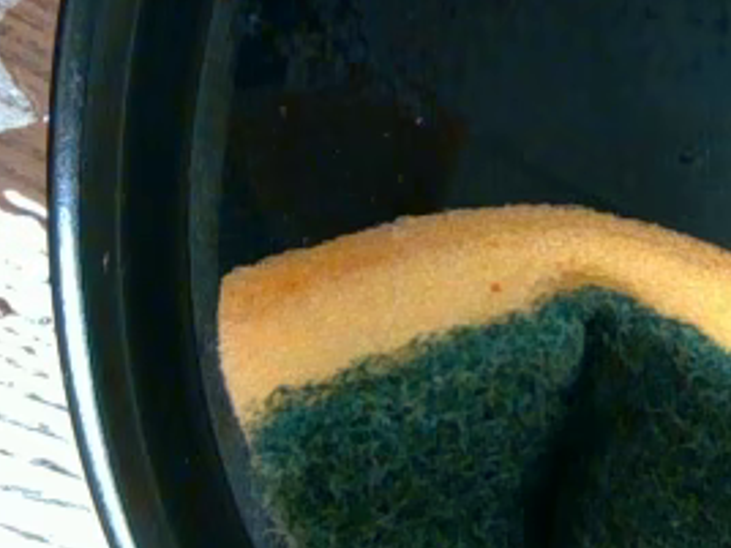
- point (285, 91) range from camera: 142 millimetres
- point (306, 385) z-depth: 72 millimetres
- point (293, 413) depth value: 71 millimetres
